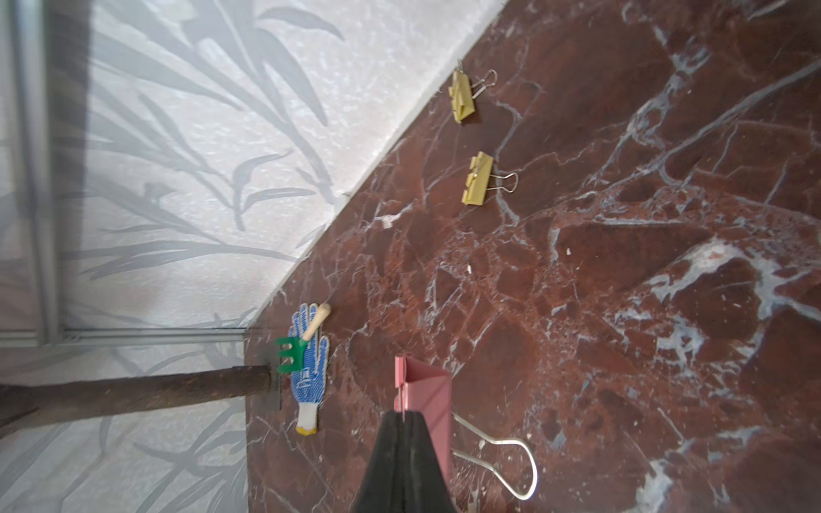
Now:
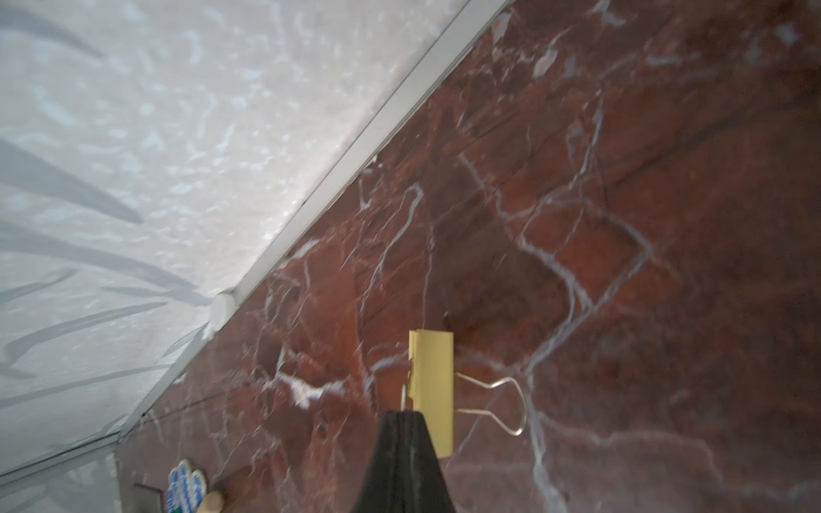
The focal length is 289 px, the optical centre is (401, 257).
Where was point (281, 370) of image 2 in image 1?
[377, 214]
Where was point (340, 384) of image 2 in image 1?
[410, 205]
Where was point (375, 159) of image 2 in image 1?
[438, 90]
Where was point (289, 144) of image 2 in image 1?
[397, 89]
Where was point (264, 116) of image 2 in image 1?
[390, 72]
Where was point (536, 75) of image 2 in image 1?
[506, 37]
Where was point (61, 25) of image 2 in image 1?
[338, 29]
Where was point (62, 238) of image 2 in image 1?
[297, 128]
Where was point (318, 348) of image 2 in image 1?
[400, 192]
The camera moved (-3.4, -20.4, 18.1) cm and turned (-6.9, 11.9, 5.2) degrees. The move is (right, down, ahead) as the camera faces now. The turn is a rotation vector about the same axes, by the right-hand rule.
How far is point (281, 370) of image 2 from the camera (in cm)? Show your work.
Same point in image 1: (377, 214)
Lens distortion: small, but non-square pixels can throw off triangulation
Depth ≈ 25.6 cm
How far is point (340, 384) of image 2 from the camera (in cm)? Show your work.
Same point in image 1: (410, 205)
Lens distortion: small, but non-square pixels can throw off triangulation
Depth ≈ 21.4 cm
